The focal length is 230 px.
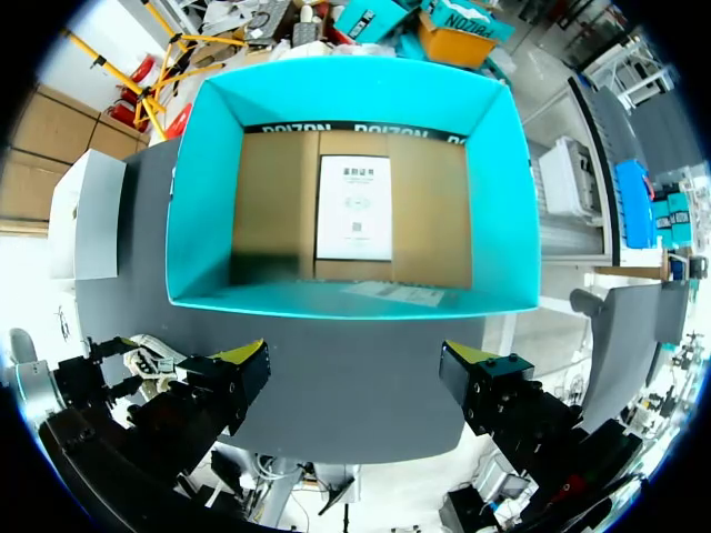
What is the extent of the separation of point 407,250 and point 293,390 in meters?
0.299

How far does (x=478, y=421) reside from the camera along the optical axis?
0.066 meters

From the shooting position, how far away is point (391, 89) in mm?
243

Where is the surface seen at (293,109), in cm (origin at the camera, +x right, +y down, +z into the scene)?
(-9.4, -22.9, 28.4)

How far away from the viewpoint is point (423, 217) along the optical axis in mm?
346

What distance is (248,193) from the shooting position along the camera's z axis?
0.340 m

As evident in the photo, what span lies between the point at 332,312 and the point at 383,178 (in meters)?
0.242

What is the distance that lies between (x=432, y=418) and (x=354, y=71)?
56.2 centimetres

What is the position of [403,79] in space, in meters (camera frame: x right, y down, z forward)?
(0.058, -0.231, 0.222)

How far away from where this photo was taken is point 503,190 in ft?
0.836

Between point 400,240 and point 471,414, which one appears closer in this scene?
point 471,414

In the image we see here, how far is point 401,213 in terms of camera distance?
0.346m

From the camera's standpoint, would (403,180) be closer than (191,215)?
No

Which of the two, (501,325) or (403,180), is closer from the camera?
(403,180)

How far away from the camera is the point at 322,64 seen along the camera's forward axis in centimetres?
20.3

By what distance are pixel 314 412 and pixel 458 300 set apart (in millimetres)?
309

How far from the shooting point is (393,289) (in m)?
0.300

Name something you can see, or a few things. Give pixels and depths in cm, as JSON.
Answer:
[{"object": "box", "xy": [199, 199], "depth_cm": 24.1}]
